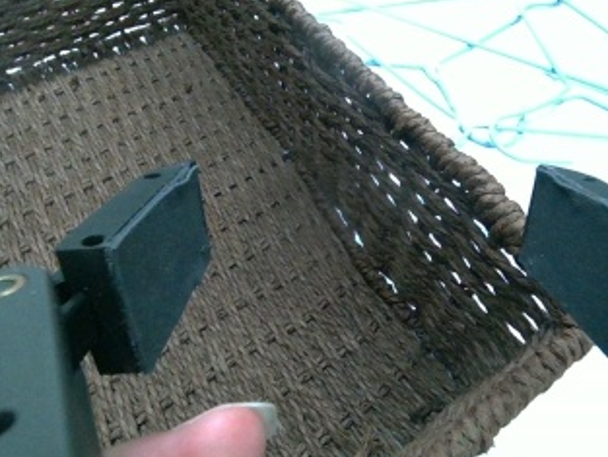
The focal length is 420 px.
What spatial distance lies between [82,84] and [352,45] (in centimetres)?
21.9

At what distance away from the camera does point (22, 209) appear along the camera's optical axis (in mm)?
275

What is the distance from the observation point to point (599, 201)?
0.074 meters

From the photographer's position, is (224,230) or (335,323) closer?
(335,323)

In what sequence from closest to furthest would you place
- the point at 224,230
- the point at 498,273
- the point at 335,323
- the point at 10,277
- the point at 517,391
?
1. the point at 10,277
2. the point at 517,391
3. the point at 498,273
4. the point at 335,323
5. the point at 224,230

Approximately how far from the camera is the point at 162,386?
8.32 inches

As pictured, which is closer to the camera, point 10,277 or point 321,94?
point 10,277

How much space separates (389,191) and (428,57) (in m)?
0.232

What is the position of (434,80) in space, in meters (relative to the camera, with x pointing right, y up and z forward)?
(0.107, 0.122, 0.338)

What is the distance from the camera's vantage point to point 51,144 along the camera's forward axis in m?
0.304

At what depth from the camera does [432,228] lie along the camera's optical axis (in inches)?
6.33

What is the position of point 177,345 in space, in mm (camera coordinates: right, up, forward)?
(-64, -60, 222)

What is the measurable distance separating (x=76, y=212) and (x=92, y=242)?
22.5 cm

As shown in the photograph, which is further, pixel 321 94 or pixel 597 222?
pixel 321 94

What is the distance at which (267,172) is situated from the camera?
0.932ft

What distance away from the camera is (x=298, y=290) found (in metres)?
0.236

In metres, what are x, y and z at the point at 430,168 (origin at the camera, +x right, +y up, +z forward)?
(0.044, 0.021, 0.143)

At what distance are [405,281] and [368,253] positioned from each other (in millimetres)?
33

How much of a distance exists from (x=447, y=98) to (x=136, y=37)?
262 mm

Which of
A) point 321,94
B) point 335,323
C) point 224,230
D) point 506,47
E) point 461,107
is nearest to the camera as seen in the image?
point 321,94

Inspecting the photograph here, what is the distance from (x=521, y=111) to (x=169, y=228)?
31.5 cm

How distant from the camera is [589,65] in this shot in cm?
34.5

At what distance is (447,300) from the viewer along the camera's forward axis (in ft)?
0.573
